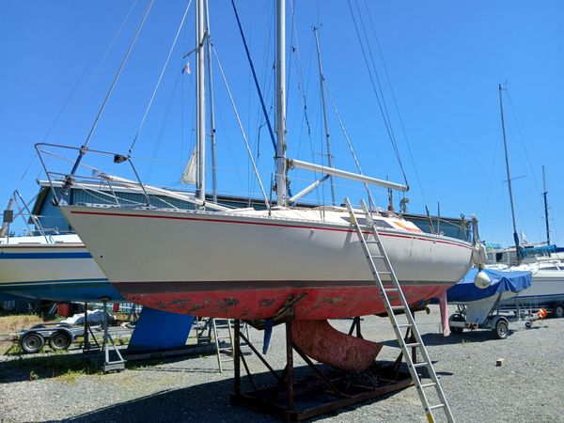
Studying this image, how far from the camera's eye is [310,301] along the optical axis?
5.54 m

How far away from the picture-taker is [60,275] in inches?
380

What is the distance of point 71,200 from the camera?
16.1ft

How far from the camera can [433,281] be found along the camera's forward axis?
716 cm

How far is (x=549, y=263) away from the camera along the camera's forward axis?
20.0m

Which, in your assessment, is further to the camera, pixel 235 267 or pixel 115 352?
pixel 115 352

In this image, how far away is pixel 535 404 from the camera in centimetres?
554

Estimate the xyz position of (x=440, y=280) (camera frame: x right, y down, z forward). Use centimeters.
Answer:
(261, 114, 734)

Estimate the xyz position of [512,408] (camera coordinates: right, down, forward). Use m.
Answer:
(2.80, 2.39, 5.41)

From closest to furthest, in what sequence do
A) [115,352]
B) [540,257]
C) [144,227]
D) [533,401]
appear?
[144,227], [533,401], [115,352], [540,257]

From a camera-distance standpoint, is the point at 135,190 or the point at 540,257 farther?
the point at 540,257

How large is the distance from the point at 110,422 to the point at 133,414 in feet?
1.17

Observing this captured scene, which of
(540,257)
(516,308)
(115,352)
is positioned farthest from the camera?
(540,257)

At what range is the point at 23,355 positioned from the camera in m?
9.80

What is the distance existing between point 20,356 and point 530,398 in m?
9.15

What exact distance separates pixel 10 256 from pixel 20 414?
196 inches

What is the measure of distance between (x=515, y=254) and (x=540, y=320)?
1087 cm

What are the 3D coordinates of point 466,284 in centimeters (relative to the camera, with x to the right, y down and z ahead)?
(477, 188, 1152)

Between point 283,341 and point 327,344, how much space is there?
5592mm

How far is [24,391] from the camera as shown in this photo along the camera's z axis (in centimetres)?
658

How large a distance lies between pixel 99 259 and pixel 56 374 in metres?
4.44

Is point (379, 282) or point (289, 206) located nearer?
point (379, 282)

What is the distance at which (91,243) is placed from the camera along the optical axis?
14.7 feet
